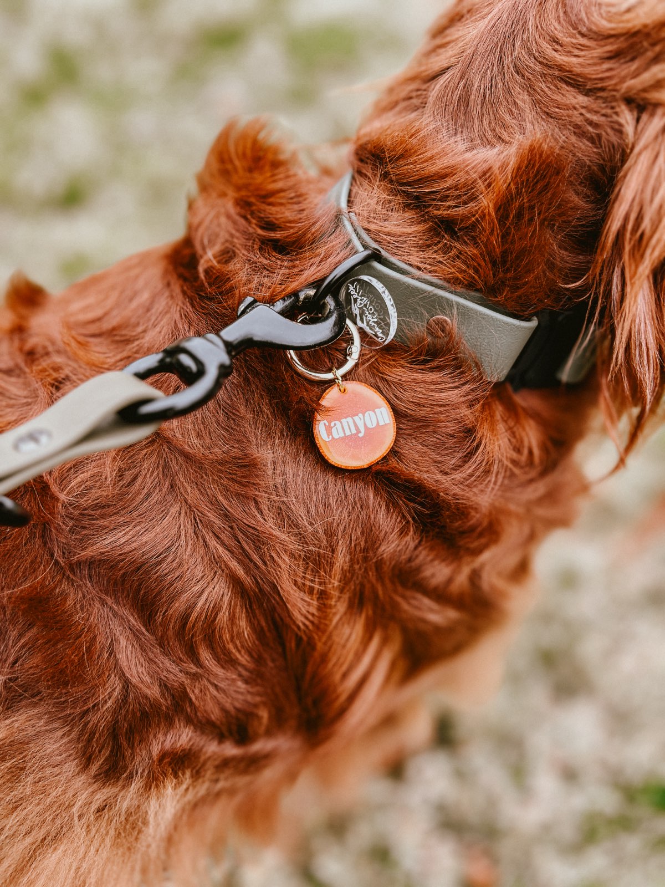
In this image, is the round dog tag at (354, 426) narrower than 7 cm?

yes

